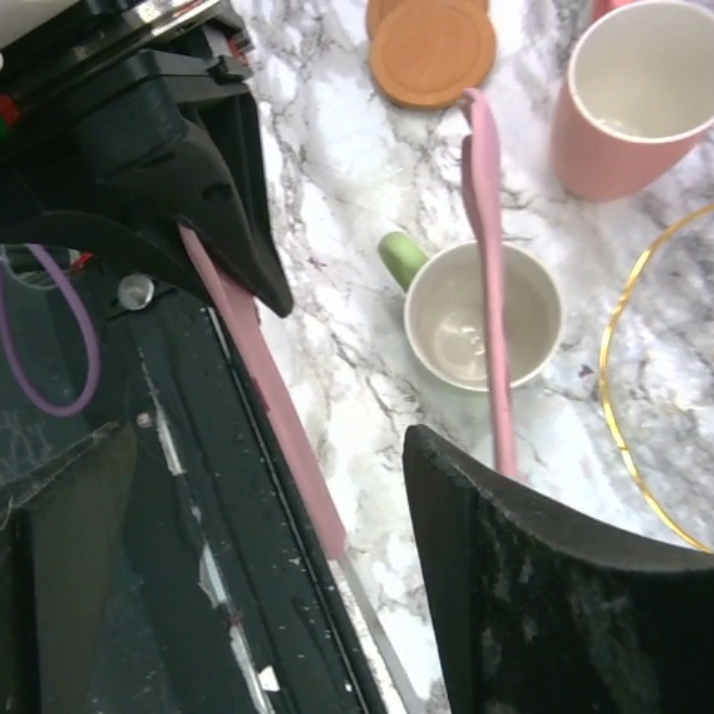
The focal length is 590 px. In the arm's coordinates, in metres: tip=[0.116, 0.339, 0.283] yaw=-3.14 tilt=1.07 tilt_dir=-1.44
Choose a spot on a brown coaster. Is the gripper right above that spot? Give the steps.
Brown coaster: pixel (435, 45)
Where the gripper would land: (296, 443)
Gap right in the picture: about 0.061 m
Gap up in the picture: about 0.296 m
Picture right, in the arm's axes = (cos(yaw), sin(yaw)) = (cos(-3.14), sin(-3.14)) = (-1.000, -0.002)
Picture up, in the arm's axes = (-sin(yaw), cos(yaw)) = (0.002, -1.000)
Move = gap right * picture right + gap up * picture up = 0.061 * (-1.000, -0.002) + 0.296 * (0.002, -1.000) = (-0.060, -0.296) m
Goal = tip + move = (0.116, 0.339) + (-0.060, -0.296) = (0.056, 0.043) m
Distance to move = sqrt((-0.060)^2 + (-0.296)^2) = 0.302 m
Lined up (within 0.02 m)? 0.302 >= 0.02, so no
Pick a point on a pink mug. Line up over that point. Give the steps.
Pink mug: pixel (659, 66)
Where the gripper would land: (296, 443)
Gap right in the picture: about 0.184 m
Gap up in the picture: about 0.220 m
Picture right, in the arm's axes = (cos(yaw), sin(yaw)) = (cos(-3.14), sin(-3.14)) = (-1.000, -0.002)
Picture up, in the arm's axes = (-sin(yaw), cos(yaw)) = (0.002, -1.000)
Move = gap right * picture right + gap up * picture up = 0.184 * (-1.000, -0.002) + 0.220 * (0.002, -1.000) = (-0.184, -0.220) m
Goal = tip + move = (0.116, 0.339) + (-0.184, -0.220) = (-0.068, 0.119) m
Distance to move = sqrt((-0.184)^2 + (-0.220)^2) = 0.287 m
Lined up before moving (within 0.02 m)? 0.287 >= 0.02, so no
